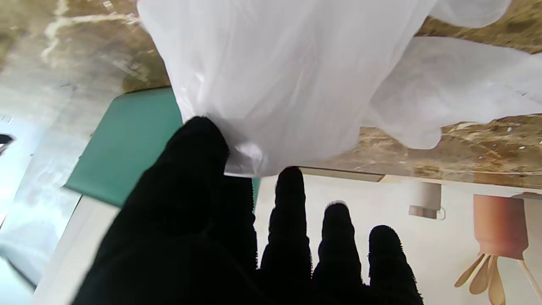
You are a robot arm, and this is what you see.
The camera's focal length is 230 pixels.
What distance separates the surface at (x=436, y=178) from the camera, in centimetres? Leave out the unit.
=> 39.1
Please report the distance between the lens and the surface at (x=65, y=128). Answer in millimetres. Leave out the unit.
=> 676
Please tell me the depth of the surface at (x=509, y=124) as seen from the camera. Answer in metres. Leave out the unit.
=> 0.212
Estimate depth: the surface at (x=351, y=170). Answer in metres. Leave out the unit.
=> 0.459
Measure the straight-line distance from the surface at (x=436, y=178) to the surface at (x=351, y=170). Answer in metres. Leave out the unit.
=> 0.140
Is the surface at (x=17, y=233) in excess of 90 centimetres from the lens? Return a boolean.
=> true
